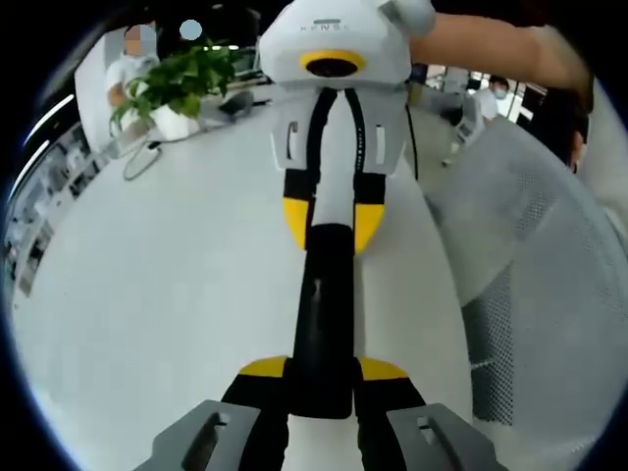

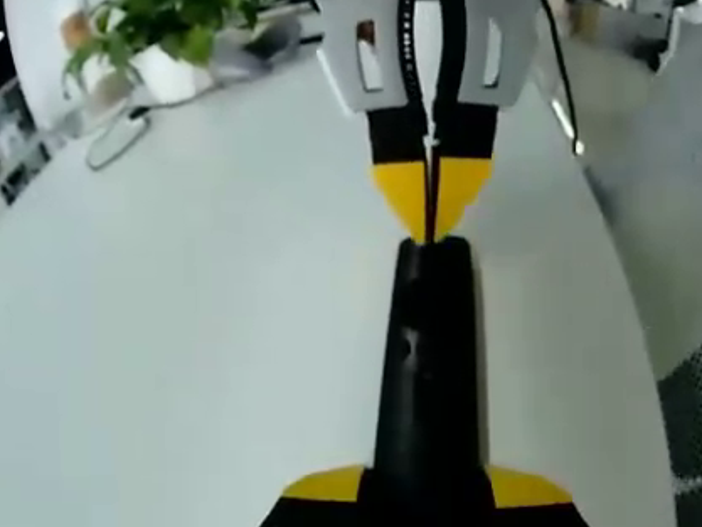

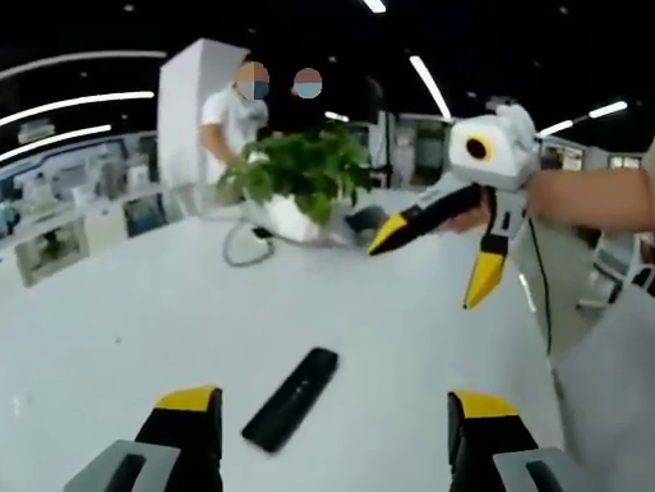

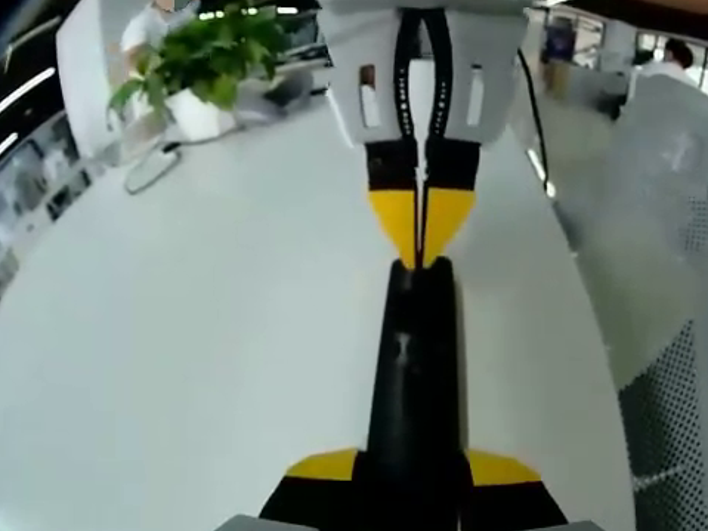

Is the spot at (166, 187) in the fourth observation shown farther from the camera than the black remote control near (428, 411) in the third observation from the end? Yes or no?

Yes

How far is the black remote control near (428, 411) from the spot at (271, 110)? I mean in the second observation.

Approximately 38.3 cm

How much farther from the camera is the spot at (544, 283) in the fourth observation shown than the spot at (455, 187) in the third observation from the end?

2.8 cm

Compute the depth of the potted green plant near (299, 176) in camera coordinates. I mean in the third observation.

Approximately 60.4 cm

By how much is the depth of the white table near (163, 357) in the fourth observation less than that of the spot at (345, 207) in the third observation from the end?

5.0 cm

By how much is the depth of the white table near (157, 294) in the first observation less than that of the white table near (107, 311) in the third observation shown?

23.0 cm

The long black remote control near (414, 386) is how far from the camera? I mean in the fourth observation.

Approximately 12.3 cm

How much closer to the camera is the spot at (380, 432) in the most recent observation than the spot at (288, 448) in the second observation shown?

2.3 cm

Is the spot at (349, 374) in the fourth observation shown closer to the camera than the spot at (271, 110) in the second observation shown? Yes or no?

Yes

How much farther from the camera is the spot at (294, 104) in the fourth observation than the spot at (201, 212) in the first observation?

35.3 cm

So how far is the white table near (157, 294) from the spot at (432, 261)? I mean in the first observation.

Approximately 28.4 cm

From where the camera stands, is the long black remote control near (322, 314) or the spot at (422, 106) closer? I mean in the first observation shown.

The long black remote control near (322, 314)

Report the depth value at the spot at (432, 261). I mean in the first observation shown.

Approximately 19.0 cm

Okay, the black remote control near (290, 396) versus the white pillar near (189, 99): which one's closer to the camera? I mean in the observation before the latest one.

The black remote control

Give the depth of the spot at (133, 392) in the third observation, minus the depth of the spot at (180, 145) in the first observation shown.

-16.5 cm

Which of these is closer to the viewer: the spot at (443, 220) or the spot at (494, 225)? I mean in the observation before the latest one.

The spot at (494, 225)

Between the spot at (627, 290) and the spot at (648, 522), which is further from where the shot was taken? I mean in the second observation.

The spot at (627, 290)

